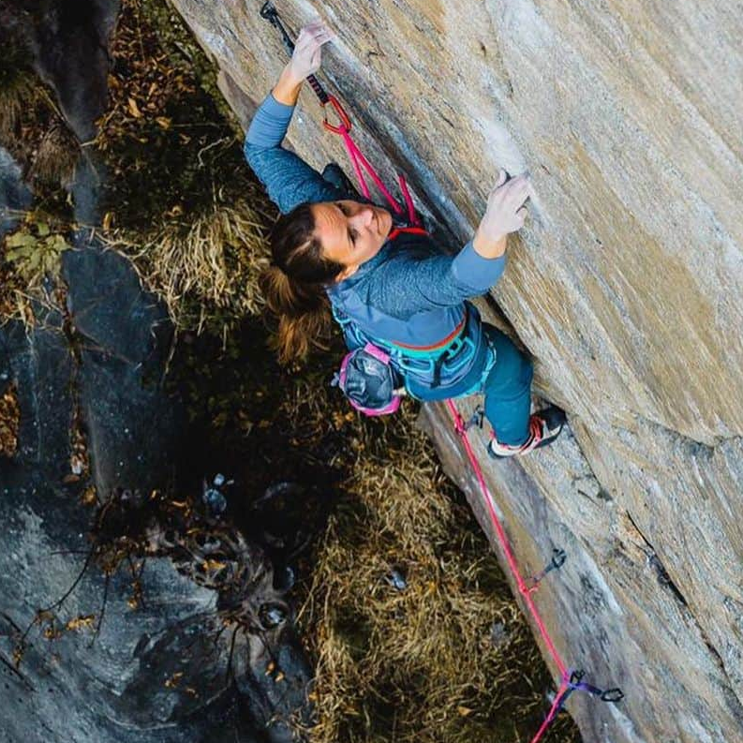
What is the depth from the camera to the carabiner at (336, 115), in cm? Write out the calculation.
Edge pixels: (331, 94), (331, 134)
Actual size across the line of sight ≈ 13.9 cm
Size in pixels = 134 − 94 = 40 px
Focal length ≈ 1140 px
Distance from the camera = focal length × actual size / size in pixels = 1140 × 13.9 / 40 = 396.1 cm
